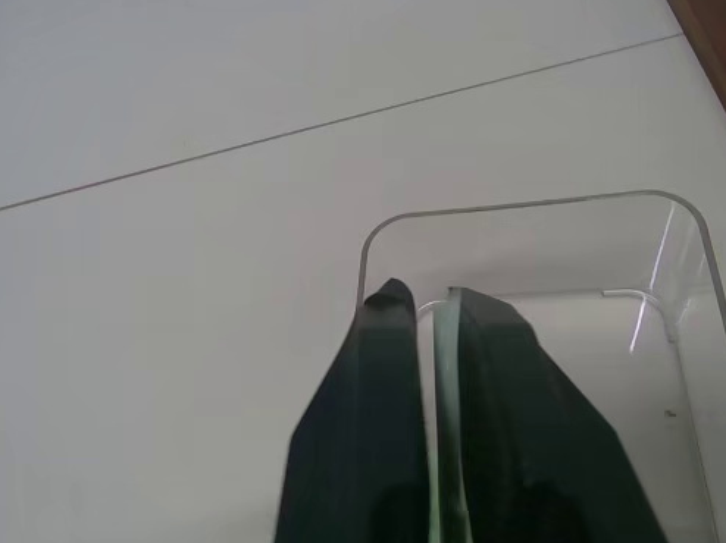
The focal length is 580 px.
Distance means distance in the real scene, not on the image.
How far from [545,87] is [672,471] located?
178 mm

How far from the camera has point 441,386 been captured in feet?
0.281

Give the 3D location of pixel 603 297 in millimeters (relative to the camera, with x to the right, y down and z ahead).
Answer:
(87, 10, 205)

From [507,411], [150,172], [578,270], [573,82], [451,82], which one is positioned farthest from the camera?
[150,172]

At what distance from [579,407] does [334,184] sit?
0.720ft

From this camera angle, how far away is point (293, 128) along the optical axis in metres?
0.306

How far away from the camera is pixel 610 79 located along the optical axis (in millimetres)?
259

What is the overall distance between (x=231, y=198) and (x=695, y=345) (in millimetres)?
213

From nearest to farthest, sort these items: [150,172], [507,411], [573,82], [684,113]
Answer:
1. [507,411]
2. [684,113]
3. [573,82]
4. [150,172]

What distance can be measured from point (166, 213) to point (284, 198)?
0.066 m

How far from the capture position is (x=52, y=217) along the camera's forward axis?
0.323m

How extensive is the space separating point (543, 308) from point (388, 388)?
15.7 cm

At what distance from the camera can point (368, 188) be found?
0.266 metres

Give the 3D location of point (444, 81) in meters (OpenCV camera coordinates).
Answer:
(0.042, -0.098, 0.293)

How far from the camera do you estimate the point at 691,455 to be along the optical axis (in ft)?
0.560

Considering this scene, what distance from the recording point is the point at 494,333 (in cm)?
7.6

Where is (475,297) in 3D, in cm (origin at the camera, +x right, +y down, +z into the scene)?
(1.7, 0.4, 8.8)

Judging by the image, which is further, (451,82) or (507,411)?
(451,82)

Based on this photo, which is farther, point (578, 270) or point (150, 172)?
point (150, 172)

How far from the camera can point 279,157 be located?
296 millimetres

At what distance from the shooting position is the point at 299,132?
0.304 metres

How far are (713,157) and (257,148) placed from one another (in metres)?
0.213

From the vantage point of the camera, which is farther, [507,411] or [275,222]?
[275,222]
